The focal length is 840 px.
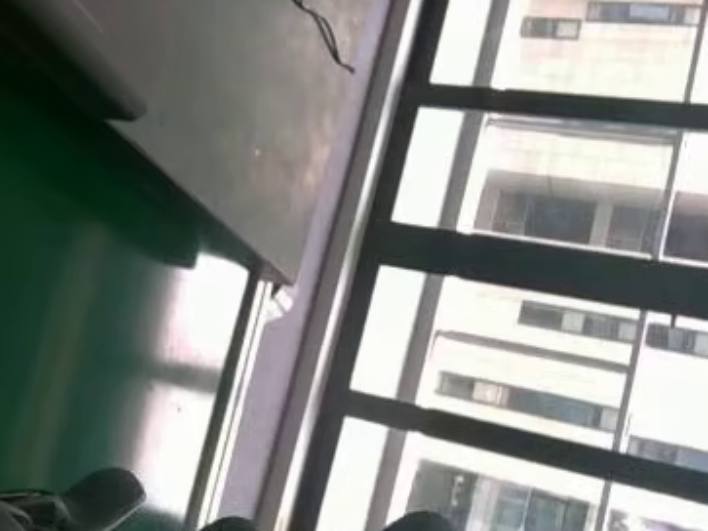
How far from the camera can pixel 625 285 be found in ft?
6.566

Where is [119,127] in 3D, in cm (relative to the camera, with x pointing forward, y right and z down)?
(42.9, -12.2, -7.1)

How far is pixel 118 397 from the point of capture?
0.535 metres

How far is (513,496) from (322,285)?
0.660 meters

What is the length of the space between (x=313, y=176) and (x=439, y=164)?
1553 mm

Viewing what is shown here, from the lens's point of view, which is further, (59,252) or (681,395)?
(681,395)

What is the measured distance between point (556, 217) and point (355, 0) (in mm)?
1475

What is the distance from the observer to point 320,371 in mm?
2077

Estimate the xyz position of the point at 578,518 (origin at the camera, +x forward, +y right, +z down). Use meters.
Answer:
(1.881, 0.483, 0.555)

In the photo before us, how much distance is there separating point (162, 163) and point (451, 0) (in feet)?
6.766

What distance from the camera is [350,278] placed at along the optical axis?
2178mm

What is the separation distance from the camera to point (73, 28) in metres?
0.365

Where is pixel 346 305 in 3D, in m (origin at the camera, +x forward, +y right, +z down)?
(2.162, -0.027, 0.104)

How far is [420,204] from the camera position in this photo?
2193 millimetres

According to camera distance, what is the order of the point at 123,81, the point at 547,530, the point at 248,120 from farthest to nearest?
the point at 547,530 → the point at 248,120 → the point at 123,81

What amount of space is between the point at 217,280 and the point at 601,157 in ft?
5.432

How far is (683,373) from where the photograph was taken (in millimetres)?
1914

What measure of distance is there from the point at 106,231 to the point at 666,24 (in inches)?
79.05

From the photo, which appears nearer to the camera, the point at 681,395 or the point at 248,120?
the point at 248,120

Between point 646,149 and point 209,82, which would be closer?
point 209,82

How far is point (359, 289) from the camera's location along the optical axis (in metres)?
2.172

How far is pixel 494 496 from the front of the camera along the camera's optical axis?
1938 mm

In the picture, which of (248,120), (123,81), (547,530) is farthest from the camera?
(547,530)
